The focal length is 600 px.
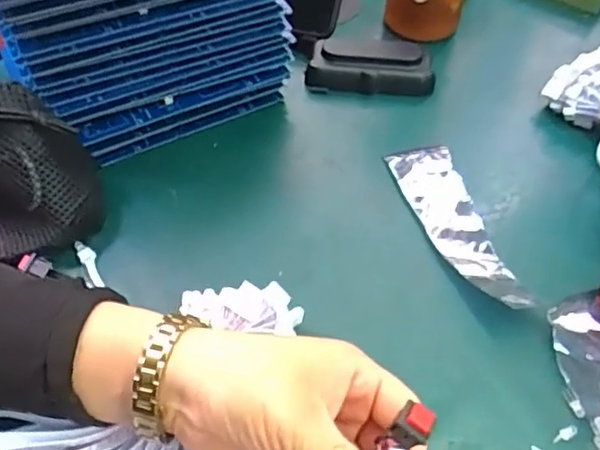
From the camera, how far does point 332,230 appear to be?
0.431 m

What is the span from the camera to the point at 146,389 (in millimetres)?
265

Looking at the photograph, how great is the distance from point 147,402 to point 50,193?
18.0 cm

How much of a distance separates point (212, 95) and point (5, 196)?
6.67 inches

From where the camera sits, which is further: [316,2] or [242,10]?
[316,2]

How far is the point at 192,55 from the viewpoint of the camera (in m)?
0.446

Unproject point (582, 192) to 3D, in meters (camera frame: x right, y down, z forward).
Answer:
(0.213, -0.024, 0.455)

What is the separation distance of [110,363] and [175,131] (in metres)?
0.245

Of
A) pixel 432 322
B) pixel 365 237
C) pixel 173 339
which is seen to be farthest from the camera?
pixel 365 237

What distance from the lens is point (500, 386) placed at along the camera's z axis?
34.8cm

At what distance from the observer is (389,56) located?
50.8 centimetres

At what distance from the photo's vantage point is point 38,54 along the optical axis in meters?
0.394

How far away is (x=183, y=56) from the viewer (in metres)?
0.443

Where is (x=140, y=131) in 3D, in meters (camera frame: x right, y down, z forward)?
(-0.120, -0.070, 0.456)

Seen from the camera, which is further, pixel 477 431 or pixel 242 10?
pixel 242 10

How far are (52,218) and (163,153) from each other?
0.364ft

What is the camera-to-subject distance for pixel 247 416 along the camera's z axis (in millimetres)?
245

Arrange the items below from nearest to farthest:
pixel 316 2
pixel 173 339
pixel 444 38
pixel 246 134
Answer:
pixel 173 339 → pixel 246 134 → pixel 444 38 → pixel 316 2

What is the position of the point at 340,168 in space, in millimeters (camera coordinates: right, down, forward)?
(31, -43, 464)

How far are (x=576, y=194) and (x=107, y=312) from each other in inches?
13.91

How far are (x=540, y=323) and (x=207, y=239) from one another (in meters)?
0.227

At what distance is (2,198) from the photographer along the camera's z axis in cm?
39.1
